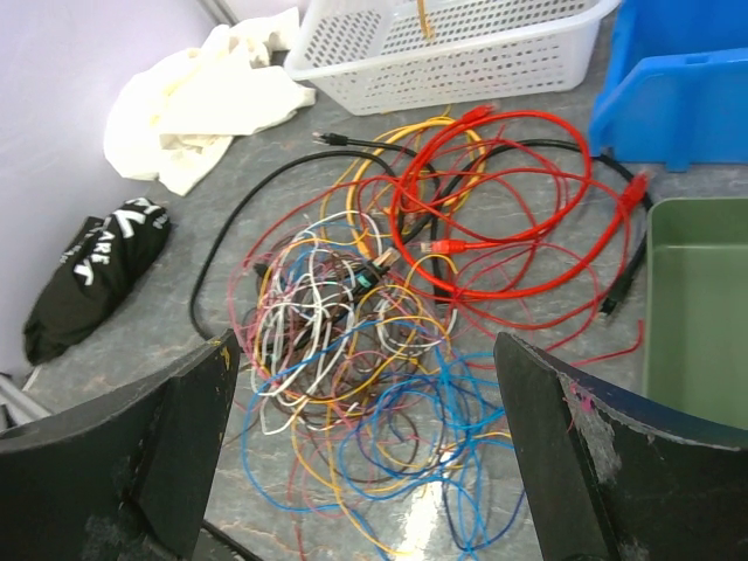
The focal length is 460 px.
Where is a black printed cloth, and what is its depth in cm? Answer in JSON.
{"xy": [112, 250], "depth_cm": 59.4}
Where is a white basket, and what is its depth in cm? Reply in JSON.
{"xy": [520, 53], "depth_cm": 40.9}
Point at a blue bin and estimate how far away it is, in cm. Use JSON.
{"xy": [671, 105], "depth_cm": 32.5}
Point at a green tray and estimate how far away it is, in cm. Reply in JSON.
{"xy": [697, 251], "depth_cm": 34.1}
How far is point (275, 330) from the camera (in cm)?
46.2
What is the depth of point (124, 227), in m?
0.60
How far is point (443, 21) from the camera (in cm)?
59.5
